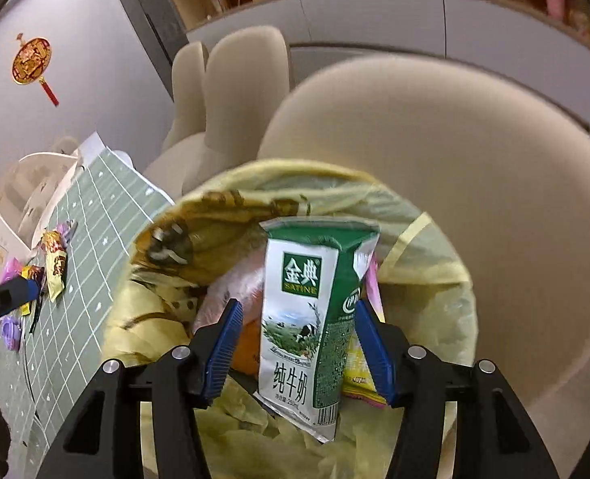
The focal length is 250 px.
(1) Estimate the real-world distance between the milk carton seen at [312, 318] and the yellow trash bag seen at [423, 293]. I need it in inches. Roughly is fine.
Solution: 3 inches
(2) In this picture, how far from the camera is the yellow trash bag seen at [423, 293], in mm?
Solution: 145 millimetres
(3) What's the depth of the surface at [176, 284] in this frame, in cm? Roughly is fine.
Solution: 16 centimetres
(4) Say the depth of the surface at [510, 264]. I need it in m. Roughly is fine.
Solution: 0.13 metres
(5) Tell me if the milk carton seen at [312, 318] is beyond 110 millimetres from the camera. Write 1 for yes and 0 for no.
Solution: 1
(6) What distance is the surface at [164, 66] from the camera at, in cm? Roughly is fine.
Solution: 133 centimetres
